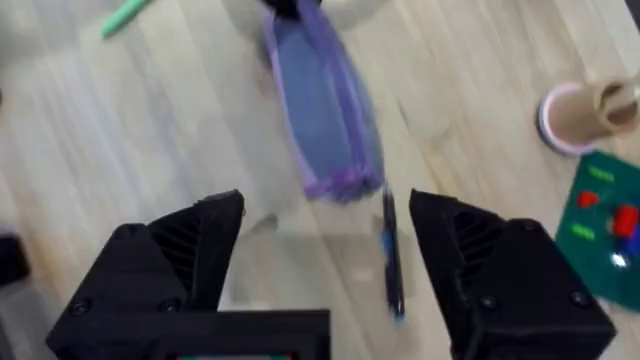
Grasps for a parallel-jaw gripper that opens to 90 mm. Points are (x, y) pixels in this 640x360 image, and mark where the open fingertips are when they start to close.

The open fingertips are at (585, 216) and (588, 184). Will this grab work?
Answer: Yes

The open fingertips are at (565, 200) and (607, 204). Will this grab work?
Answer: No

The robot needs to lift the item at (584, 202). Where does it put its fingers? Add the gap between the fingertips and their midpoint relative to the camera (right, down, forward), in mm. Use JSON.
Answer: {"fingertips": [[585, 217], [588, 183]], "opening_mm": 38, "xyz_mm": [296, 28, 413]}

